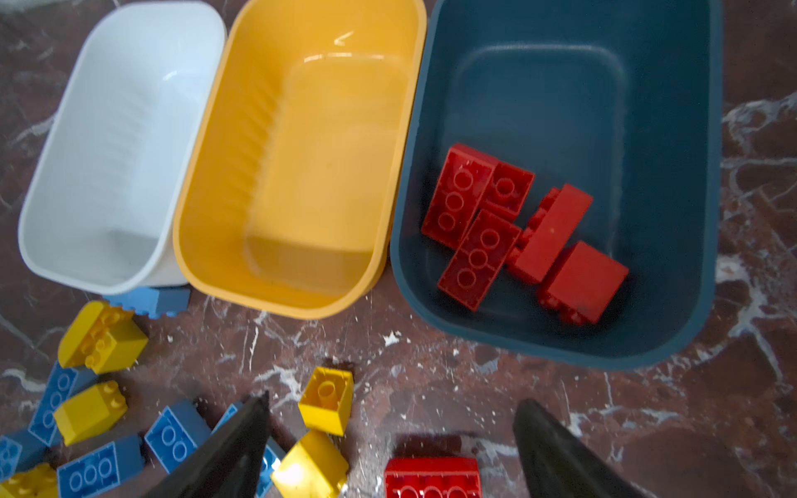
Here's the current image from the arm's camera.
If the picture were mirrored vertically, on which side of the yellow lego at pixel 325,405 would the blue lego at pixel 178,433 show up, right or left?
left
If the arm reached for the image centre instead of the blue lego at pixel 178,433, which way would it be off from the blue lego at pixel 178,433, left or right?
right
